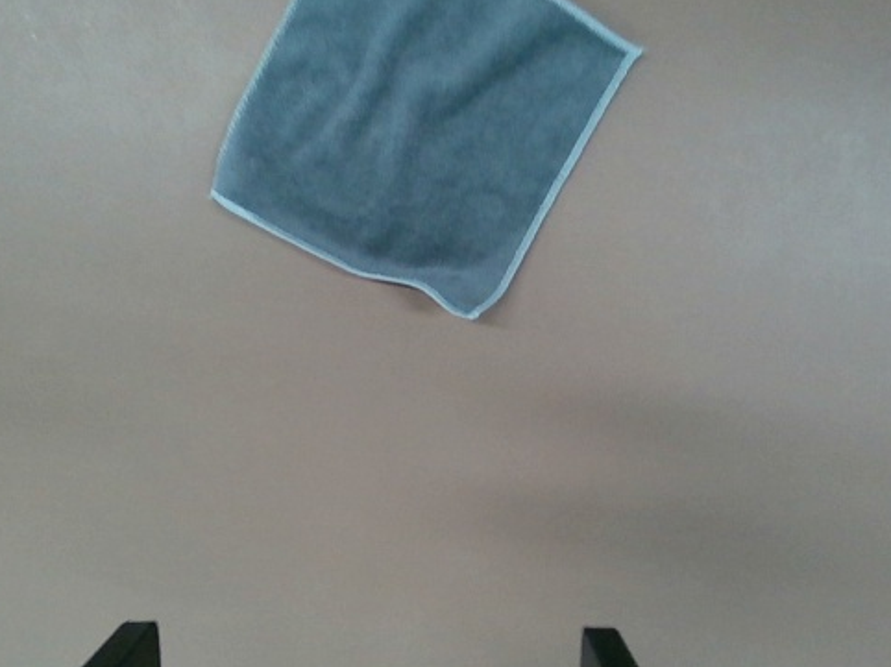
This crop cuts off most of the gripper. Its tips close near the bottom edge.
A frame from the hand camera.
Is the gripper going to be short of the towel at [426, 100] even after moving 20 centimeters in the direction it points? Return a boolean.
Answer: True
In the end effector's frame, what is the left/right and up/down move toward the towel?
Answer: Right by 1.6 centimeters, up by 21.6 centimeters.
